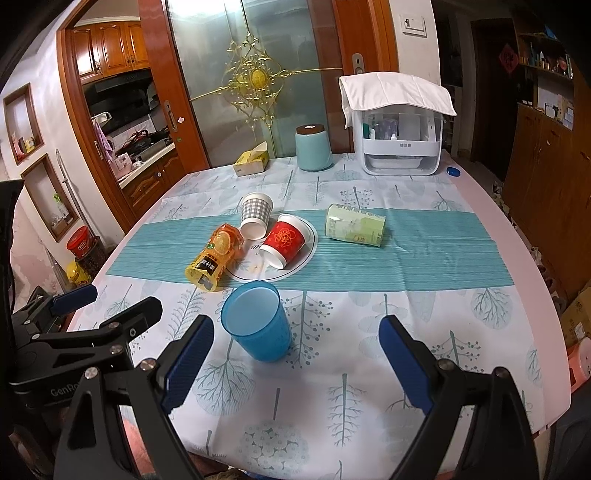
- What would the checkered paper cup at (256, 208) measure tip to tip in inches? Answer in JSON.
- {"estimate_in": 4.0}
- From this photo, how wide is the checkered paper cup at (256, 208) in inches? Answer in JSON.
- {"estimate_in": 2.3}
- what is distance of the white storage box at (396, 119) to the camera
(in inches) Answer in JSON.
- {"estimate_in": 19.0}
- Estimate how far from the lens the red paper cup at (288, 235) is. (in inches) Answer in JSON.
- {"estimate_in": 14.8}
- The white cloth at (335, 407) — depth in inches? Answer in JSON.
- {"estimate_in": 8.8}
